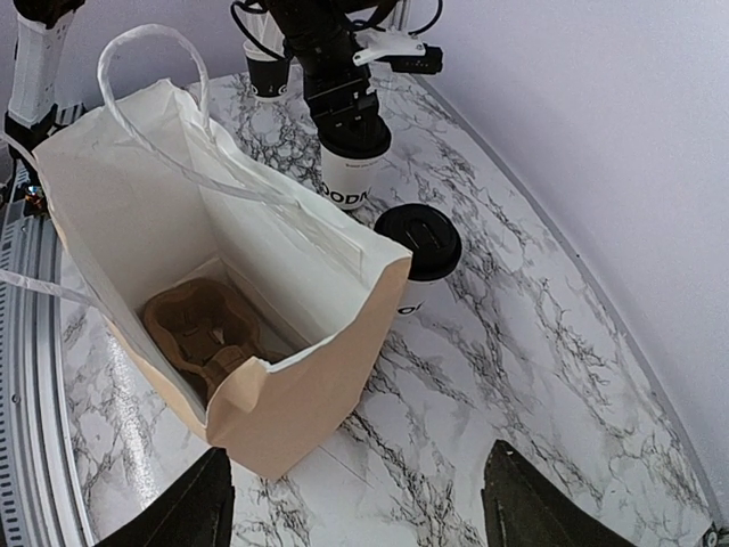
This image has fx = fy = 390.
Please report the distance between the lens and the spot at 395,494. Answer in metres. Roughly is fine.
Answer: 0.34 metres
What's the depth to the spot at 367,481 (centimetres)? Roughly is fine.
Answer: 35 centimetres
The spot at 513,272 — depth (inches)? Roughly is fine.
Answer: 20 inches
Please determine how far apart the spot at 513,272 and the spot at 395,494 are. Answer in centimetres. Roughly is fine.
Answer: 33 centimetres
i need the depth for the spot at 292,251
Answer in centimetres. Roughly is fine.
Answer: 26 centimetres
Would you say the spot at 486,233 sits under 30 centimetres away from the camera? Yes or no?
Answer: no
